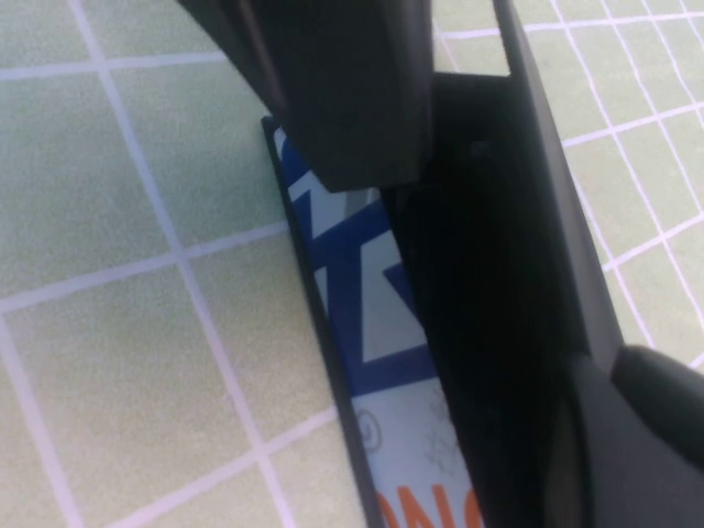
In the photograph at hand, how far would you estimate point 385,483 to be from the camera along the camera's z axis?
0.492 ft

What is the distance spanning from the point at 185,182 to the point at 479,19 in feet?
0.45

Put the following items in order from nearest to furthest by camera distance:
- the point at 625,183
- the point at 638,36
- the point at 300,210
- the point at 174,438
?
the point at 174,438 → the point at 300,210 → the point at 625,183 → the point at 638,36

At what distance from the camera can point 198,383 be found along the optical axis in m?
0.14

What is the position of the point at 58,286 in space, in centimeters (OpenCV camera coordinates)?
(-5.8, 0.2, 13.3)

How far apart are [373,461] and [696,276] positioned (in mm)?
183

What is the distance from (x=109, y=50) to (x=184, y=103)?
0.02 m

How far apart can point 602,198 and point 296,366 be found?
151 mm

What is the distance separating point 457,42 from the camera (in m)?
0.23

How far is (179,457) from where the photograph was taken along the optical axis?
13.6cm

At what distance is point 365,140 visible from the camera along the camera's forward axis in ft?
0.38

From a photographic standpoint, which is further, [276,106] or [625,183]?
[625,183]

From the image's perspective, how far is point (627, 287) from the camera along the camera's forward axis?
242 millimetres

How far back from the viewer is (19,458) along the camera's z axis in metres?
0.12

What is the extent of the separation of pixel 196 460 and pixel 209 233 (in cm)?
5.0

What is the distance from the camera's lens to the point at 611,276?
23.9 centimetres

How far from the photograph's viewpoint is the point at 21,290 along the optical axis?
0.13 meters

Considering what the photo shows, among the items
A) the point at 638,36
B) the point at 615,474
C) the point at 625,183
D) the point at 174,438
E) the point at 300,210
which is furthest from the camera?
the point at 638,36

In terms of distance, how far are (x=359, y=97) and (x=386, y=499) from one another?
0.09m

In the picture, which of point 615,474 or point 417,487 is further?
point 417,487

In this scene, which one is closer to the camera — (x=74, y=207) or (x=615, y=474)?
(x=615, y=474)

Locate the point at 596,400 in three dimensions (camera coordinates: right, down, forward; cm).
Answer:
(3.5, 1.7, 9.5)

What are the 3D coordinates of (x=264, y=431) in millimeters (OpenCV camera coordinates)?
(-19, 34, 147)
